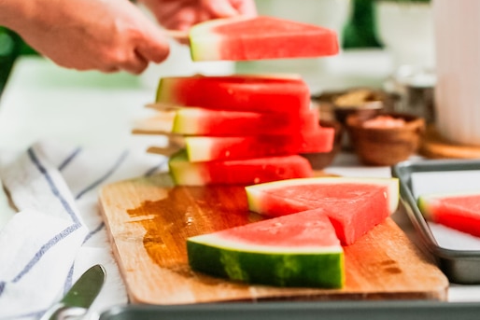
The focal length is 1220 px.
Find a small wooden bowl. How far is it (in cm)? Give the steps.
Position in the image: (385, 139)
Edge pixels: (351, 142), (420, 136)
Size in pixels = sqrt((420 - 351)^2 + (142 - 136)^2) = 69 px
Actual size: about 7.1 cm
Distance = focal length * actual size / size in pixels = 1220 * 7.1 / 69 = 125.5 cm
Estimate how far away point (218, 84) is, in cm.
115.5
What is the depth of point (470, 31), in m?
1.243
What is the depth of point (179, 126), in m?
1.150
